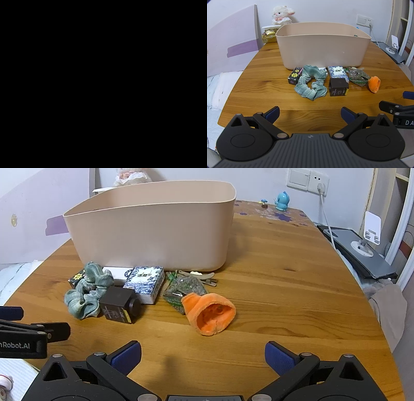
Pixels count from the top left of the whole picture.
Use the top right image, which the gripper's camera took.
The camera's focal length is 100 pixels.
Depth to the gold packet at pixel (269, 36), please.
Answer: Approx. 0.477 m
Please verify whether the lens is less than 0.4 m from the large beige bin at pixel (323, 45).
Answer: Yes
